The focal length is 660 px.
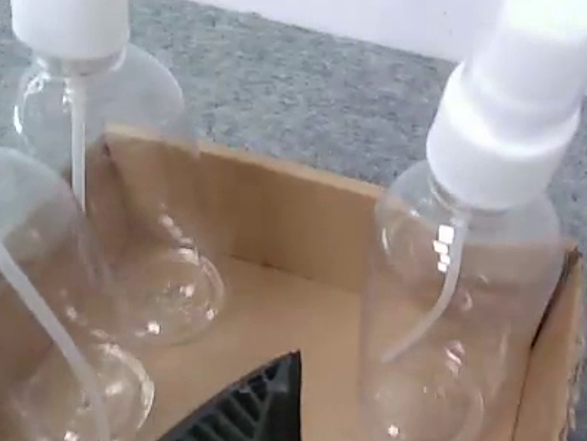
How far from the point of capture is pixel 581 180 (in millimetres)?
301

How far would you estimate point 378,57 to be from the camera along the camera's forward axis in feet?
1.219

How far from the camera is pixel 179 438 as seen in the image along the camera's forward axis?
0.100 metres

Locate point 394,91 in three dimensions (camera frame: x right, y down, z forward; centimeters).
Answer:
(5.4, -6.9, 35.4)

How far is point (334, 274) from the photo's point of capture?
25.3 cm

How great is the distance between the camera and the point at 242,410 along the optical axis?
108mm

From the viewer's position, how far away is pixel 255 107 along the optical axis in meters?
0.354

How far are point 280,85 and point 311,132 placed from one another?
0.040 meters

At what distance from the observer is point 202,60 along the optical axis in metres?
0.380

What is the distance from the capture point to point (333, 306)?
9.90 inches

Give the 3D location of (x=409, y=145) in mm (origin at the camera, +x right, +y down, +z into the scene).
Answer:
(58, -38, 329)

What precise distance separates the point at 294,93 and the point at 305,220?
0.135 meters
